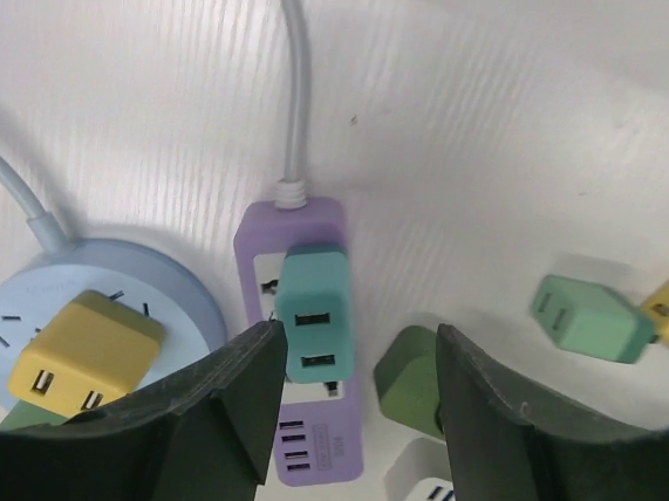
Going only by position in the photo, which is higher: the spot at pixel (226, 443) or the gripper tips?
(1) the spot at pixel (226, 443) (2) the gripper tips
2
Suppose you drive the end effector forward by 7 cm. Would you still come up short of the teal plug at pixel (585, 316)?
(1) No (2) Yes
1
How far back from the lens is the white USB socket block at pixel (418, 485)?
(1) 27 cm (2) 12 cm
1
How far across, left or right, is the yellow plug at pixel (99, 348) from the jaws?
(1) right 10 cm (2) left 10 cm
2
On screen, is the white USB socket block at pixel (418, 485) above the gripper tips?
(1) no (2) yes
1
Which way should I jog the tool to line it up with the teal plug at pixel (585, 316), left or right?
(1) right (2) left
1
